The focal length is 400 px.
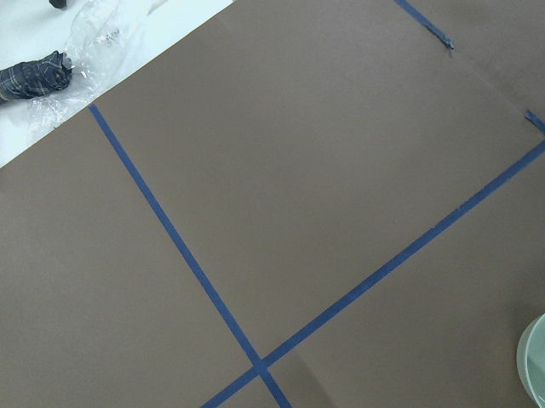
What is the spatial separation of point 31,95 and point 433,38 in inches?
24.18

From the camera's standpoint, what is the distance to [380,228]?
43.0cm

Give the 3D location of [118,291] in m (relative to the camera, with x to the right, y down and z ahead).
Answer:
(-0.176, 0.098, 0.453)

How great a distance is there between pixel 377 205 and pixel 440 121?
123 millimetres

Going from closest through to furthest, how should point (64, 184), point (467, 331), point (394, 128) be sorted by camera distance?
point (467, 331) → point (394, 128) → point (64, 184)

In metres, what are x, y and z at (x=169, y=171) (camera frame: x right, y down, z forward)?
(-0.128, -0.043, 0.487)

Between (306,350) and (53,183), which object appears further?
(53,183)

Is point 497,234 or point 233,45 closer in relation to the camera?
point 497,234

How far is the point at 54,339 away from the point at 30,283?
0.077 meters

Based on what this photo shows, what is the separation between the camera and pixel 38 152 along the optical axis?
0.524m

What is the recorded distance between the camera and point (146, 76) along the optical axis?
53.2 cm

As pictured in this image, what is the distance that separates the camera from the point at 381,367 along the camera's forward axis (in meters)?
0.391

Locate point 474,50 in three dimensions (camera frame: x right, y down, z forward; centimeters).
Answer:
(24.1, -18.7, 47.2)

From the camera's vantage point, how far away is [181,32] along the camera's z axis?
664 mm

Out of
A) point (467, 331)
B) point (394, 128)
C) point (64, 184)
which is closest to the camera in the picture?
point (467, 331)

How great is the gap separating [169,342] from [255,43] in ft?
1.260

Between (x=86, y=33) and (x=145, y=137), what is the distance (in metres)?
0.296

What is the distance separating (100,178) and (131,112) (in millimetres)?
95

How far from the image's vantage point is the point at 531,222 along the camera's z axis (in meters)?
0.408

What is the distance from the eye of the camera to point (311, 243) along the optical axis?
1.431ft

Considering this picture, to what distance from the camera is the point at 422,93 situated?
1.530 feet

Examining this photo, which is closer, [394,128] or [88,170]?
[394,128]

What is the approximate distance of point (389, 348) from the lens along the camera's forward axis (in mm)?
395
